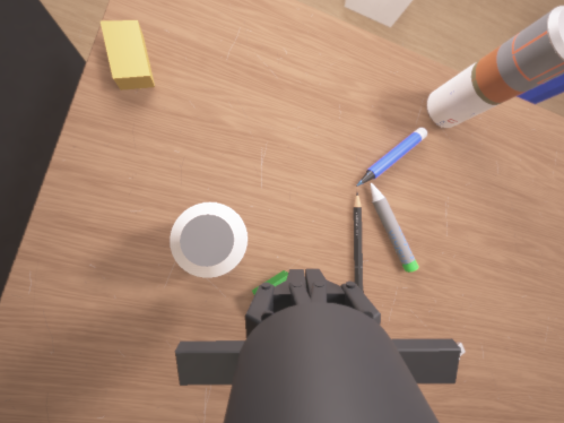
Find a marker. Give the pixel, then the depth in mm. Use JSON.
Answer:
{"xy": [393, 231], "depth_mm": 288}

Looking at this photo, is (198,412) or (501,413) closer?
(198,412)

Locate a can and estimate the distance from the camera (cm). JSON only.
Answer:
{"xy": [506, 70], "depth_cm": 24.1}

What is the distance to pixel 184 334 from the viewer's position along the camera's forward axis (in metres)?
0.239

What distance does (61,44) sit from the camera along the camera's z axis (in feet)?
1.529

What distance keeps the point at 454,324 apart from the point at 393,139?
0.240 metres

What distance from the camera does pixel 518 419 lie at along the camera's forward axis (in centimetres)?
32.0

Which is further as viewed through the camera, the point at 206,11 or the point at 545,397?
the point at 545,397

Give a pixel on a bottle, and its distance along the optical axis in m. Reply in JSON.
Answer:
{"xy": [208, 240], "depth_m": 0.144}

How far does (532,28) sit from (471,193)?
18.3 cm

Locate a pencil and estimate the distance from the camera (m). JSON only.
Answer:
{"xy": [357, 243], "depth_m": 0.281}

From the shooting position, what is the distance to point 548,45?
0.691ft

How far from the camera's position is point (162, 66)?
25.9cm

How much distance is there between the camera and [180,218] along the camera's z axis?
0.171 metres

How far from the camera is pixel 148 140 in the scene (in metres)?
0.248

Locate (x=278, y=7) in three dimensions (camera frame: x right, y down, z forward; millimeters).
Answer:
(-4, -240, 298)

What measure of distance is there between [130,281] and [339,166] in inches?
9.68

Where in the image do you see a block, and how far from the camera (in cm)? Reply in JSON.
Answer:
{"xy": [127, 54], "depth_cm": 23.4}

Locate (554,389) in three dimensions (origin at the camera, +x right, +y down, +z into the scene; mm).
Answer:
(366, 239, 339)

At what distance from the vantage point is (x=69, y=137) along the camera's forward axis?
0.232 m

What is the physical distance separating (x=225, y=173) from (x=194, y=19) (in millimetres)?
170
